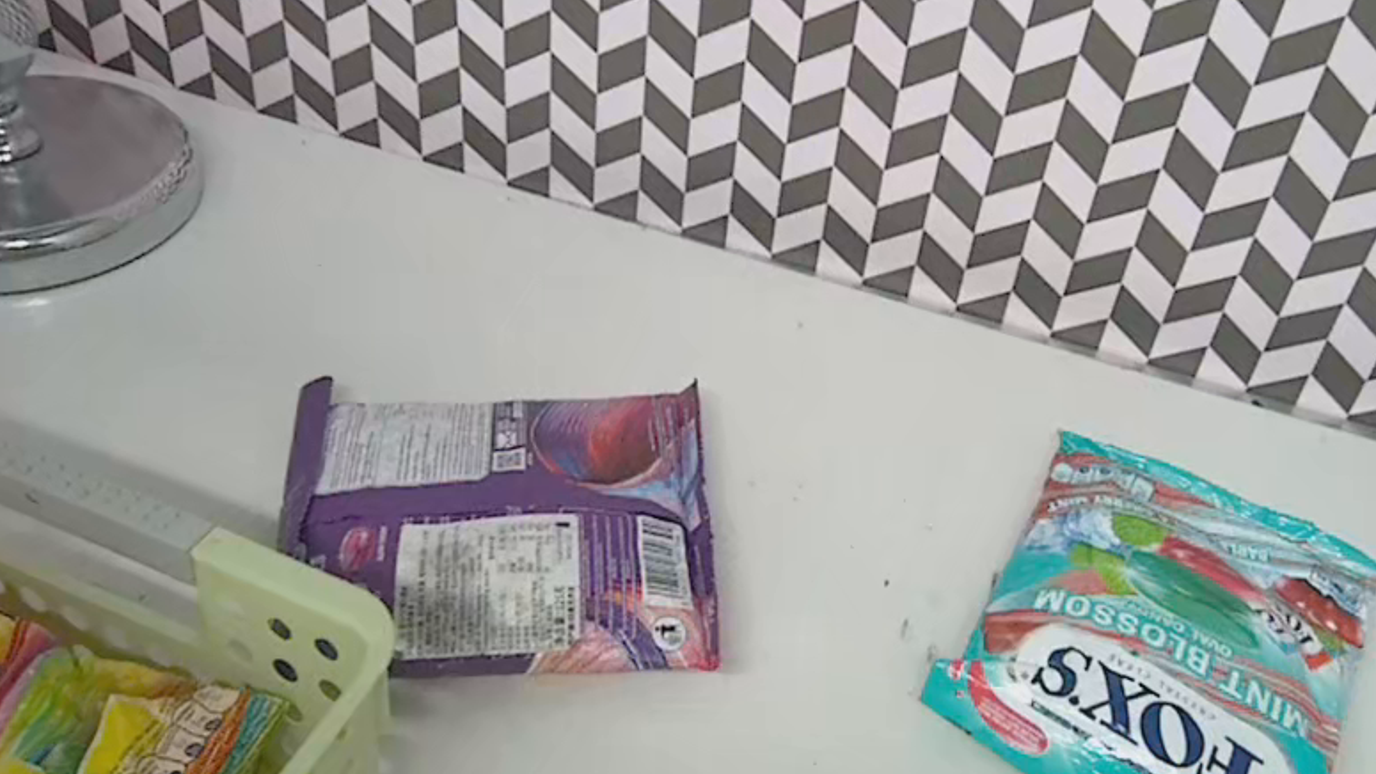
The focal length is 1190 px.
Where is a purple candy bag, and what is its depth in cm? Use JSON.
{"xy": [519, 521], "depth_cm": 43.2}
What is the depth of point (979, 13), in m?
0.533
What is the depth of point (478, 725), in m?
0.395
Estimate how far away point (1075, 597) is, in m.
0.426
